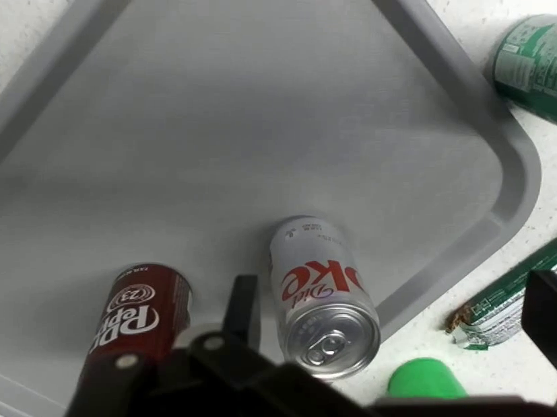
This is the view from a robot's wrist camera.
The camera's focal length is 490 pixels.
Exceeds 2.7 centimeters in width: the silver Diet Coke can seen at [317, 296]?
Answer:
Yep.
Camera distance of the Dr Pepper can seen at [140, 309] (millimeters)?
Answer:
296 millimeters.
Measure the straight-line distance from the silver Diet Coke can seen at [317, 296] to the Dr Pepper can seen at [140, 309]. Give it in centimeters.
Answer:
11.1 centimeters.
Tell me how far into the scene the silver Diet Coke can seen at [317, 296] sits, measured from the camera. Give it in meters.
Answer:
0.262 meters.
